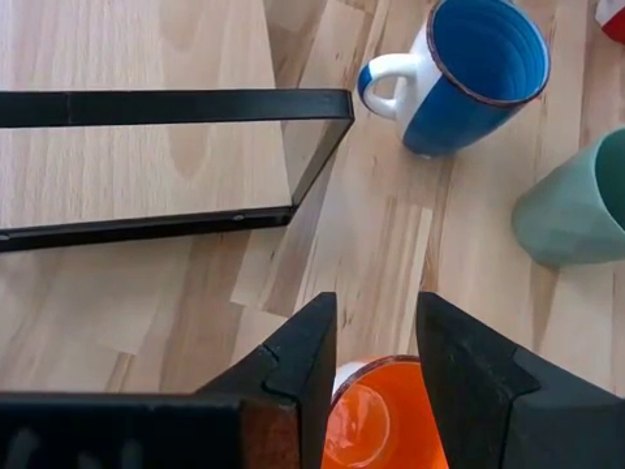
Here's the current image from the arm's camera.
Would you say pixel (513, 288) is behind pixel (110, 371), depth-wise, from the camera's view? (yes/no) yes
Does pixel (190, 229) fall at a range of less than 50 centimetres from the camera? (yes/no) yes
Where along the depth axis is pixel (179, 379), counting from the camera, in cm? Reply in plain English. Approximately 27.5 centimetres.
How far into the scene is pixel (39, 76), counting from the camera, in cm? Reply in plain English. Somewhere near 26.5 centimetres.
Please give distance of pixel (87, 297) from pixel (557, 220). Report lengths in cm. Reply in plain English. About 32.4 centimetres.
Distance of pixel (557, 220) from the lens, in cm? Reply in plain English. Roughly 29.1 centimetres from the viewpoint.
